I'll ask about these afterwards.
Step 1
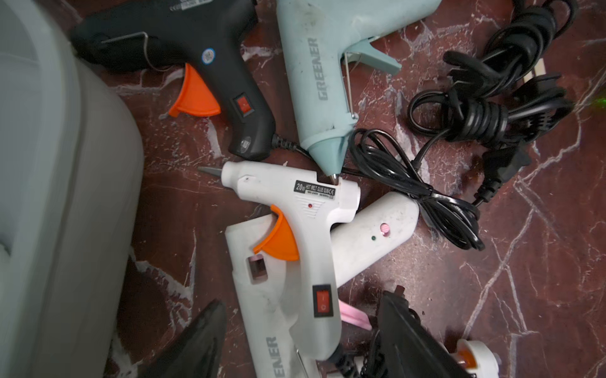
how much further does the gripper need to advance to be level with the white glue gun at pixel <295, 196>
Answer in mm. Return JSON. {"result_mm": 69}
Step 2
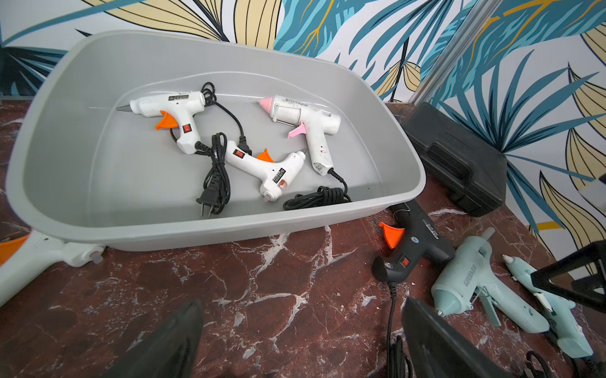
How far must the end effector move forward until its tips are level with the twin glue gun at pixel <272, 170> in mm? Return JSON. {"result_mm": 235}
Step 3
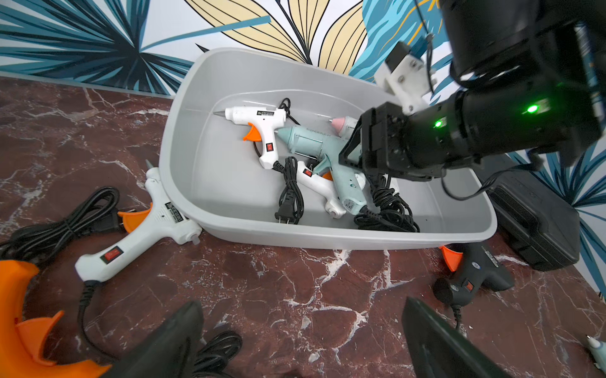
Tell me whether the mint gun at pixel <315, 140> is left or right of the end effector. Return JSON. {"result": "right"}
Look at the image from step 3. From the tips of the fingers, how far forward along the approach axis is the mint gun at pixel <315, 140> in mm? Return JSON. {"result_mm": 290}
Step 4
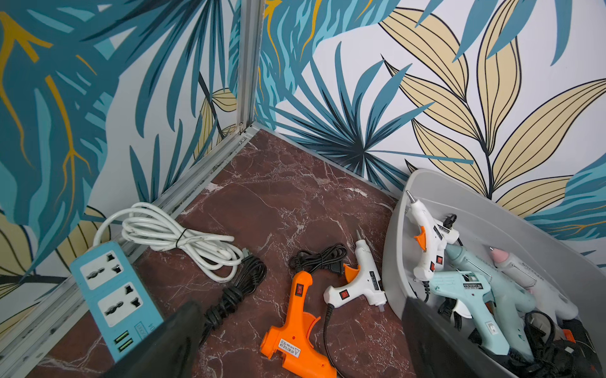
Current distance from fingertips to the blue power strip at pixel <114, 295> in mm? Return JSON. {"result_mm": 277}
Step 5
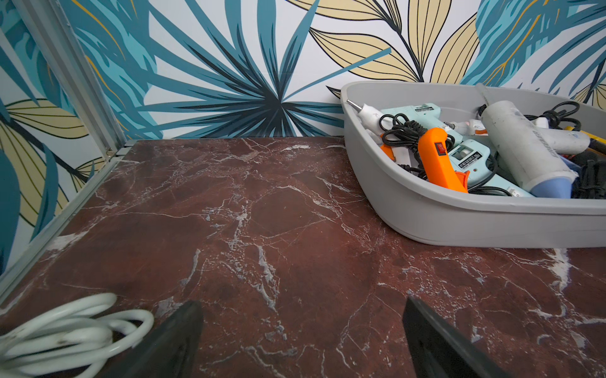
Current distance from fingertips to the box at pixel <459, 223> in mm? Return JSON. {"result_mm": 177}
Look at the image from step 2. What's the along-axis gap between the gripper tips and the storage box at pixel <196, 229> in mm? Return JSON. {"result_mm": 85}
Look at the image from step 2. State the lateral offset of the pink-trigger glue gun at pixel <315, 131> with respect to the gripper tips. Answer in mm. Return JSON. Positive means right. {"right_mm": 24}
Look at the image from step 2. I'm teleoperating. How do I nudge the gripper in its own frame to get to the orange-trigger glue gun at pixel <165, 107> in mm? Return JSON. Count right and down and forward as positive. {"right_mm": -205, "down_mm": -45, "forward_mm": 271}
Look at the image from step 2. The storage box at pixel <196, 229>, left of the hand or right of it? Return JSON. {"result": "left"}
